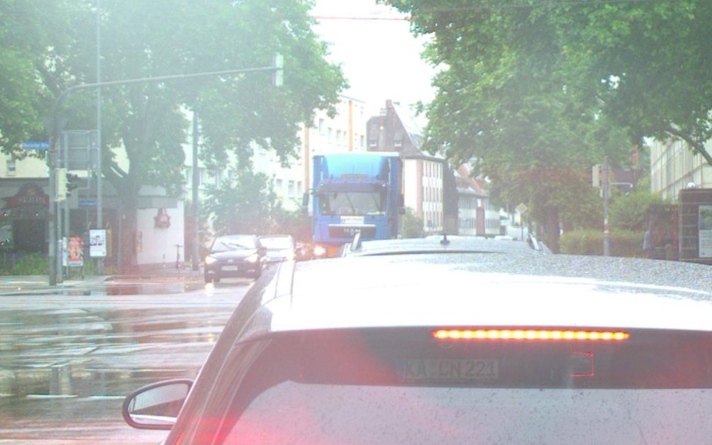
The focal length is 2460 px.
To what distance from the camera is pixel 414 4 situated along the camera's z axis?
224 feet

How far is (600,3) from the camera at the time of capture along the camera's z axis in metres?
61.2

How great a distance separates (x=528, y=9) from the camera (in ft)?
238

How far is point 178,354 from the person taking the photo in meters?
4.37

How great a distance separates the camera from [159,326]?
172 inches

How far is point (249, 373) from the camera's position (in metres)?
4.35

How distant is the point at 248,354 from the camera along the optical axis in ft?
14.1

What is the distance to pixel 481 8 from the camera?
69329 millimetres
